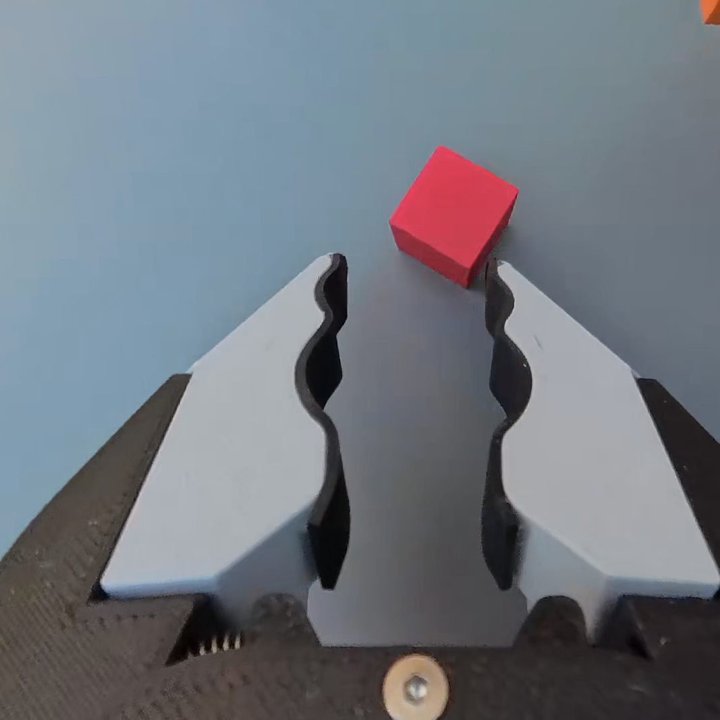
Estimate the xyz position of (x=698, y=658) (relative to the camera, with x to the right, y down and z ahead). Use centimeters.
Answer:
(3.6, 3.1, 5.5)

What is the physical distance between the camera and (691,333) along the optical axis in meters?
0.146

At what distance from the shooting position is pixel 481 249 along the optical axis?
0.135 meters

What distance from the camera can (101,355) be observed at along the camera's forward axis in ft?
0.582

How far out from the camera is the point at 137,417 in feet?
0.299

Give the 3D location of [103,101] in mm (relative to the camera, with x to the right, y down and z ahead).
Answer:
(-83, -88, 187)

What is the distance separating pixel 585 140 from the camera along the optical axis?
156 mm

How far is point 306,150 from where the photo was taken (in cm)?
17.2

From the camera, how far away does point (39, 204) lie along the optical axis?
187 mm

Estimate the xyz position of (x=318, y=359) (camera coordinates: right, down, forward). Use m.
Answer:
(-0.006, -0.001, 0.104)

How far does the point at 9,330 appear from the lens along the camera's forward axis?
18.4 cm

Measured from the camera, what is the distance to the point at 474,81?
0.539 ft
